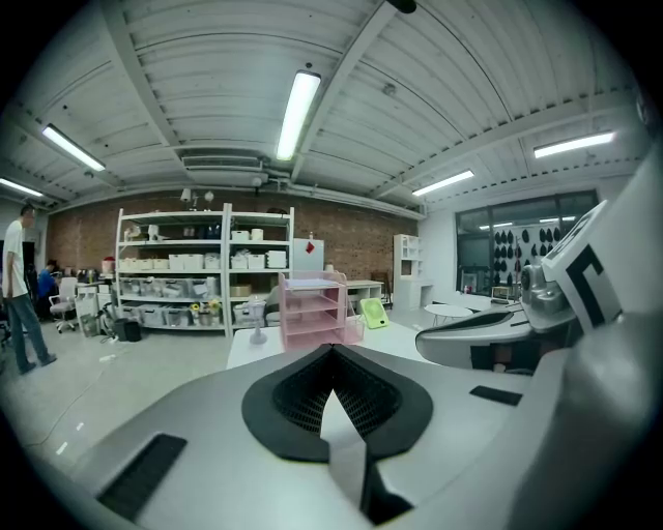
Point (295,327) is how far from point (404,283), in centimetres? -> Best guess: 358.1 centimetres.
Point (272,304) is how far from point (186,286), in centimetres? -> Best guess: 128.7 centimetres.
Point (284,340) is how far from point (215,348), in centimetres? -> Best guess: 192.1 centimetres.
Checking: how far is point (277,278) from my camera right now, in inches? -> It's roughly 98.7 inches from the lens.
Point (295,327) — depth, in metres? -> Close to 0.553 metres.
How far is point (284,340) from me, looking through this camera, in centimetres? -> Point (284,340) sits about 55.4 centimetres away.
